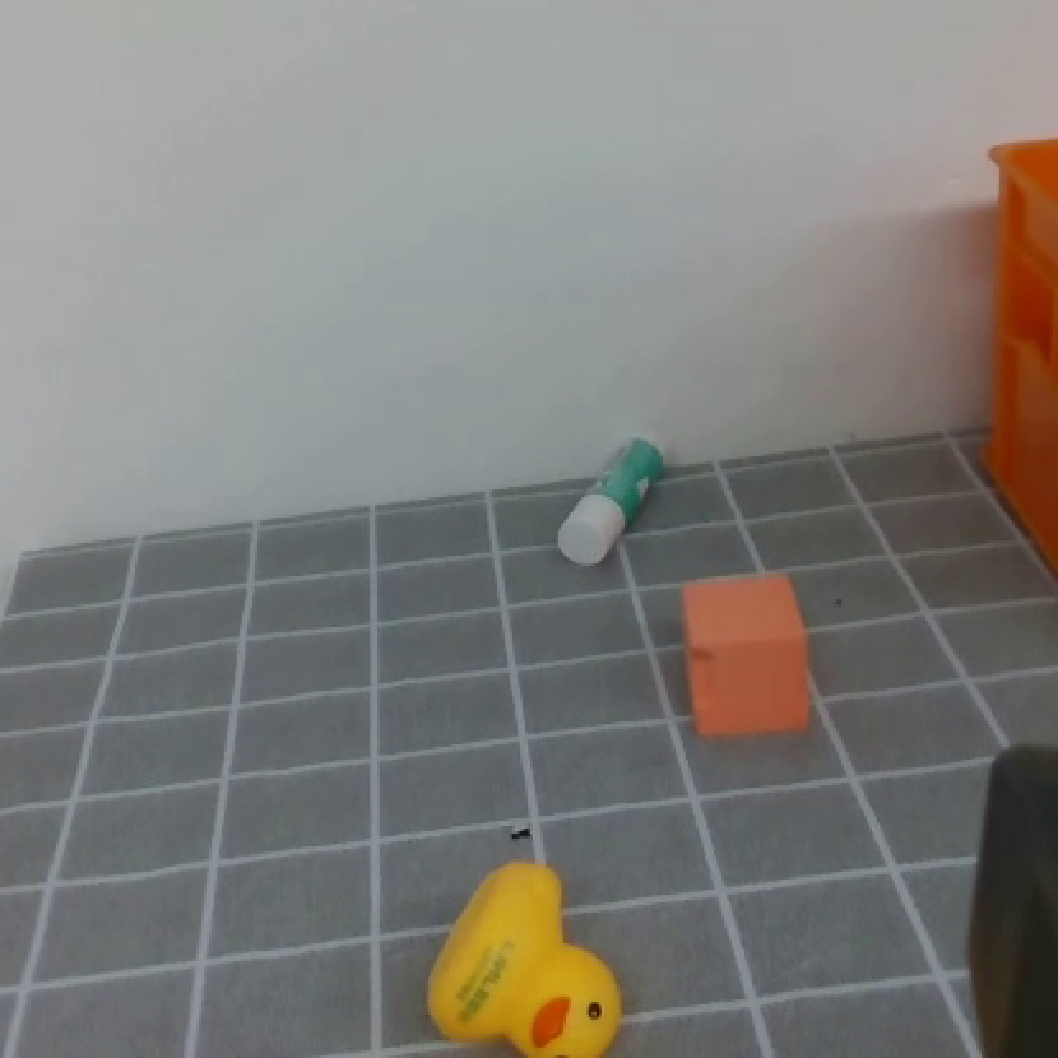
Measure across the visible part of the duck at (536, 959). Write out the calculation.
Physical size ≈ 4.2 cm
Edge pixels: (437, 959), (602, 959)
Size in pixels = 602 − 437 = 165 px
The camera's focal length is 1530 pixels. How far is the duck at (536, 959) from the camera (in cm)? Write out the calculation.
Depth = focal length × physical size ÷ size in pixels = 1530 × 4.2 ÷ 165 = 38.9 cm
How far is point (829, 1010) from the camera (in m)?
0.40
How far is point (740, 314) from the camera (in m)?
0.64
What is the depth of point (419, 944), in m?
0.43
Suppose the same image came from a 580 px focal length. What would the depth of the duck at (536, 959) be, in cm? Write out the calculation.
Depth = focal length × physical size ÷ size in pixels = 580 × 4.2 ÷ 165 = 14.8 cm
